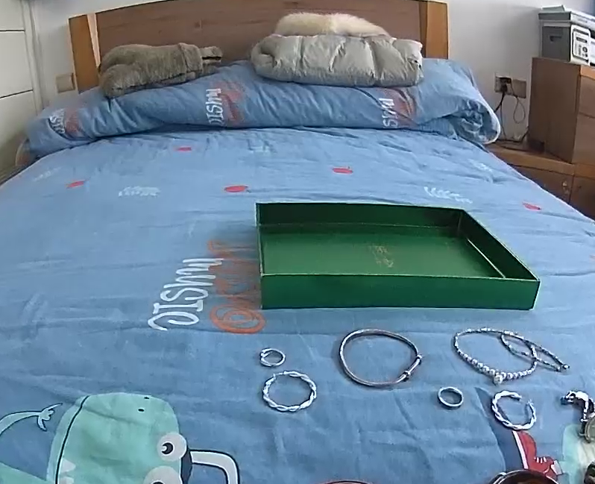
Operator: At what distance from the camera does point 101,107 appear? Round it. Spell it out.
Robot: fifty-four inches
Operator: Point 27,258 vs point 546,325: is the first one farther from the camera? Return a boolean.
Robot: true
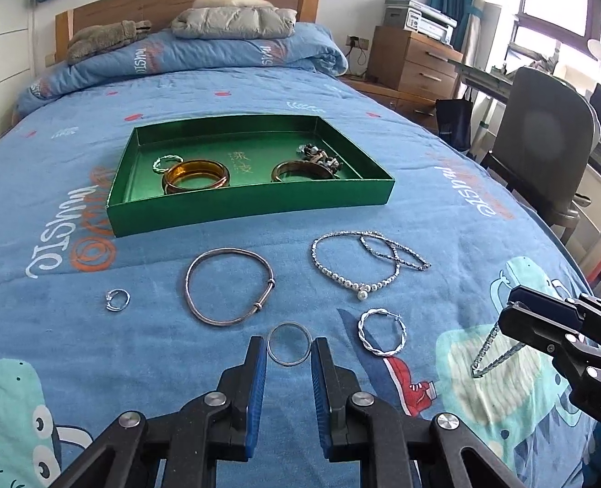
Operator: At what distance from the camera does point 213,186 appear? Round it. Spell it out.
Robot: eleven inches
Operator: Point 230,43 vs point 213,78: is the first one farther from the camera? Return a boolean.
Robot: true
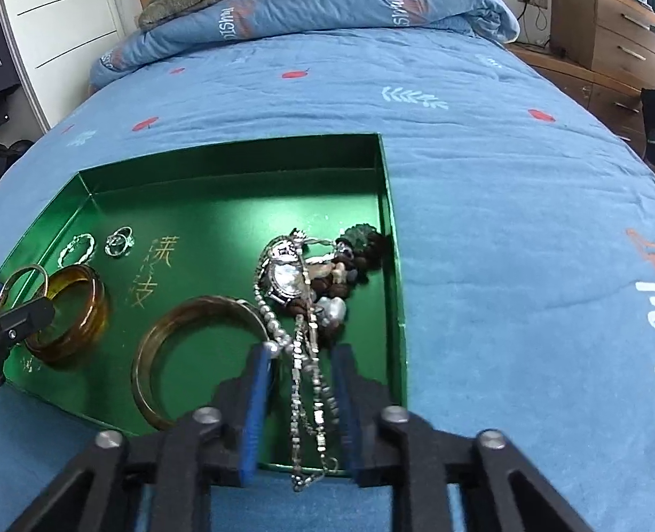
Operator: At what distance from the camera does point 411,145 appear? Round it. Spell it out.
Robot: eleven inches
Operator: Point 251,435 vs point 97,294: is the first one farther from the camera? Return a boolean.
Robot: false
